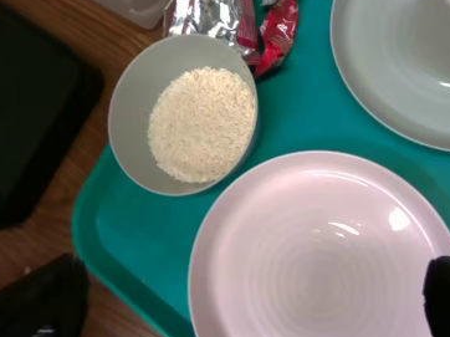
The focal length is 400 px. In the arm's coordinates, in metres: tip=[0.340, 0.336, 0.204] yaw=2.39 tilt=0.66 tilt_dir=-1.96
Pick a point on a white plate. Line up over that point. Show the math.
White plate: at (323, 235)
Spot straight below the gripper: (331, 228)
Gap right in the image: about -0.006 m
Gap up in the image: about -0.005 m
Image right, in the arm's axes = (cos(yaw), sin(yaw)) = (cos(2.39), sin(2.39)) = (-0.731, 0.683)
Image up, in the arm's axes = (-sin(yaw), cos(yaw)) = (-0.683, -0.731)
Move = gap right * image right + gap up * image up = -0.006 * (-0.731, 0.683) + (-0.005) * (-0.683, -0.731) = (0.008, 0.000) m
Target = tip + move = (0.340, 0.336) + (0.008, 0.000) = (0.348, 0.336) m
Distance to move = sqrt(0.008^2 + 0.000^2) = 0.008 m
Lined up to begin with (within 0.02 m)? 0.008 < 0.02, so yes
